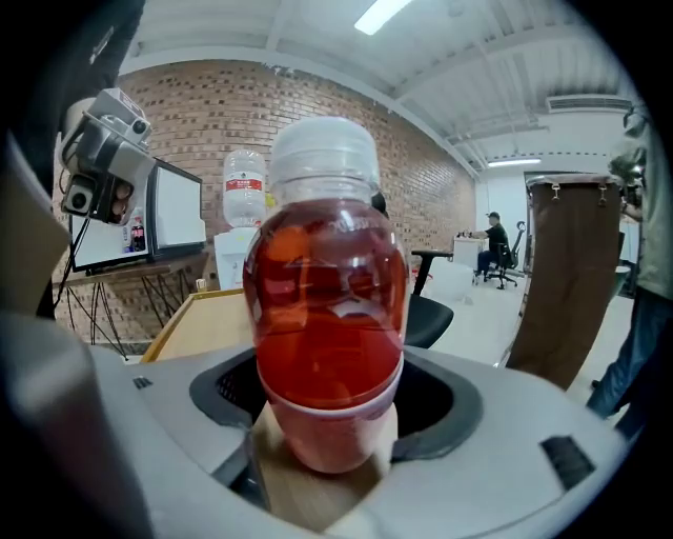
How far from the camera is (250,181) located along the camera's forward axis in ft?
2.492

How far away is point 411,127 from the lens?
1713 mm

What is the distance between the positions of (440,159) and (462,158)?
1.145 metres

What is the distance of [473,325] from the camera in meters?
1.172

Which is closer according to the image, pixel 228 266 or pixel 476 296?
pixel 228 266

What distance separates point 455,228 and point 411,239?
1.597m

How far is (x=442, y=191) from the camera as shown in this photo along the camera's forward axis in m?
2.251

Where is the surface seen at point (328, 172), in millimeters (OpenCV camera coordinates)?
(-3, -43, 66)

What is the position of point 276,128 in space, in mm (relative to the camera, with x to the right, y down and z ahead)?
(-474, -1095, 997)

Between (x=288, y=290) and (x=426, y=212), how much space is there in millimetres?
2548

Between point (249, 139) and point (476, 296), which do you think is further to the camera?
point (476, 296)

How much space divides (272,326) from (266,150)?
1406mm

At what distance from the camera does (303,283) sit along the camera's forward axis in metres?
0.061

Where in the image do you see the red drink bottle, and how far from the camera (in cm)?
[328, 317], 6.2 cm

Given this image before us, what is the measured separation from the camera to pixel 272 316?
2.56 inches

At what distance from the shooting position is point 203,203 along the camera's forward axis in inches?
34.48

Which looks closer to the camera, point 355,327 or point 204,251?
point 355,327

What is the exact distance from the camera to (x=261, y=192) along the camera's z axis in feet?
2.740
